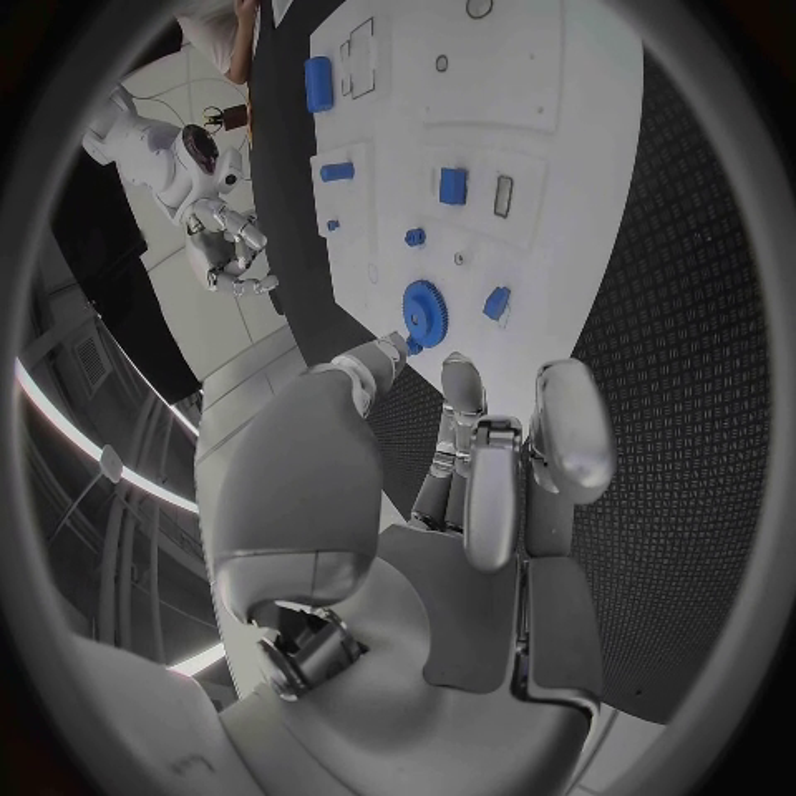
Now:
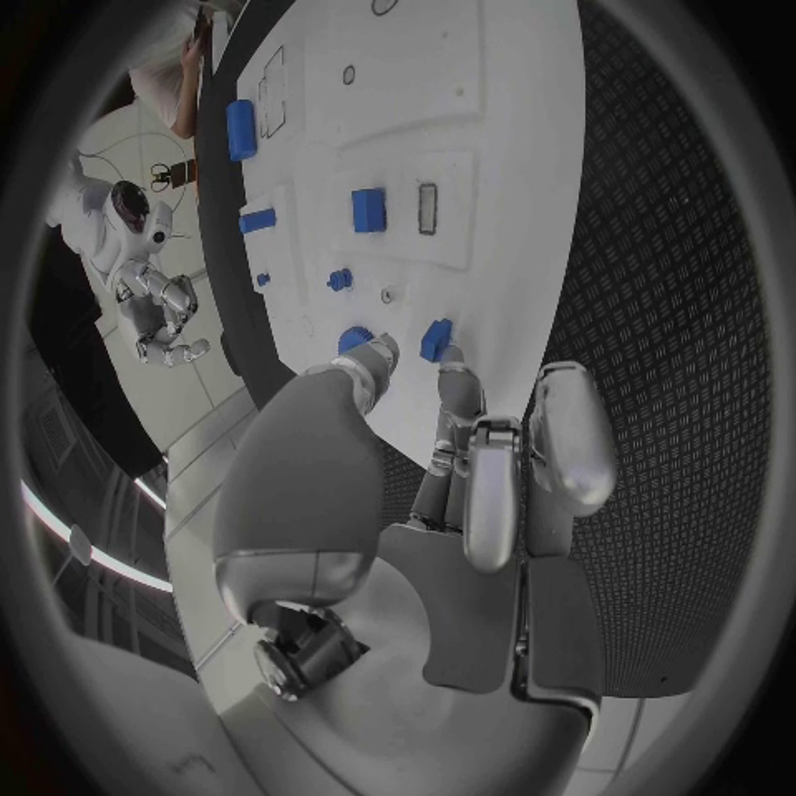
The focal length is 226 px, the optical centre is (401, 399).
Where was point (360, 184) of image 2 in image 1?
[445, 162]
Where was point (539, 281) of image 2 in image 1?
[584, 273]
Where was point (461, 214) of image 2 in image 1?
[530, 208]
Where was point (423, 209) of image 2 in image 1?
[499, 196]
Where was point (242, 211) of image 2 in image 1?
[315, 160]
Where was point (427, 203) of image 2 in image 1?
[503, 191]
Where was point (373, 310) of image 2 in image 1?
[444, 269]
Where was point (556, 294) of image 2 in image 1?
[596, 286]
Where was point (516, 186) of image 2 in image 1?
[575, 196]
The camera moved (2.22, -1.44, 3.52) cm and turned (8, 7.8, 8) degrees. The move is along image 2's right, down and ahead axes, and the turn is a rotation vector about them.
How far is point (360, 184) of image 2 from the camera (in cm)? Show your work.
Same point in image 1: (445, 162)
Lens distortion: too large to triangulate
Estimated depth ≈ 12.6 cm
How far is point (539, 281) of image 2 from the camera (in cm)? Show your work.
Same point in image 1: (584, 273)
Lens distortion: too large to triangulate
Estimated depth ≈ 9.8 cm
